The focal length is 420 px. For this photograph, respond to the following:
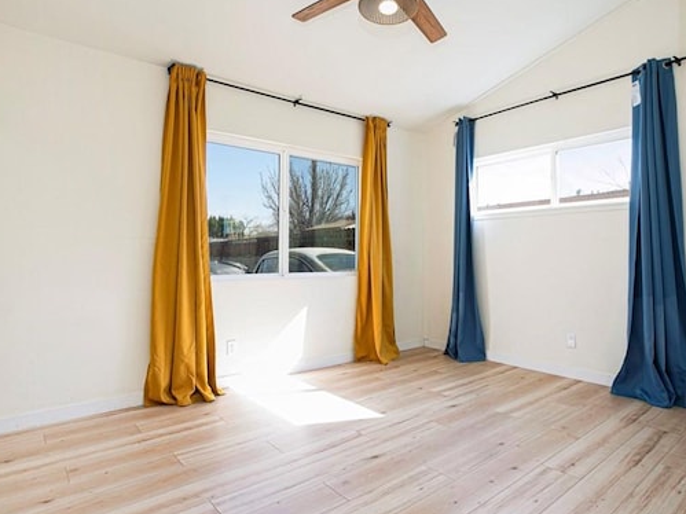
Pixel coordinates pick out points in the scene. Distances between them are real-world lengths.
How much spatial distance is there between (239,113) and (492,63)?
2288 mm

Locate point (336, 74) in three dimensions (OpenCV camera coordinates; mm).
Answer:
(-53, -1544, 3591)

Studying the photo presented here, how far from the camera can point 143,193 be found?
3.11 m

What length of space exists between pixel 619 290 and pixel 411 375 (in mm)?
1881

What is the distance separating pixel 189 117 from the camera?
10.5 feet

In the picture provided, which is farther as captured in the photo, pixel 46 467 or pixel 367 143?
pixel 367 143

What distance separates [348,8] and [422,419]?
113 inches

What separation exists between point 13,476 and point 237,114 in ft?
9.14

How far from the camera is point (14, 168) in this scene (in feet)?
8.75

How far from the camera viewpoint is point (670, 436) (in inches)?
97.3

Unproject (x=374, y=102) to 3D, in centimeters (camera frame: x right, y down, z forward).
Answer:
(31, -150, 410)

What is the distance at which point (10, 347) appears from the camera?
2653 millimetres

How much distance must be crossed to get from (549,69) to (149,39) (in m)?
3.34

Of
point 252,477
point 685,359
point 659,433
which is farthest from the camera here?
point 685,359

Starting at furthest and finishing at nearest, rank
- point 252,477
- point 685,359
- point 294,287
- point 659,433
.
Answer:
point 294,287 → point 685,359 → point 659,433 → point 252,477

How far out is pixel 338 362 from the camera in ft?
13.8

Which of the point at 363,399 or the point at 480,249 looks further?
the point at 480,249

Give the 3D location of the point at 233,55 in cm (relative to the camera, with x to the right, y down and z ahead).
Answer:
(-81, -149, 317)

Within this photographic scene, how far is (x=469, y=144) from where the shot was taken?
4.35 meters

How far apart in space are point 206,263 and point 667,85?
12.1ft

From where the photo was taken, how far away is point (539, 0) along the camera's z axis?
309 cm

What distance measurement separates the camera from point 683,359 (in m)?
2.97

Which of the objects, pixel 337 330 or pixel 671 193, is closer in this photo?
pixel 671 193
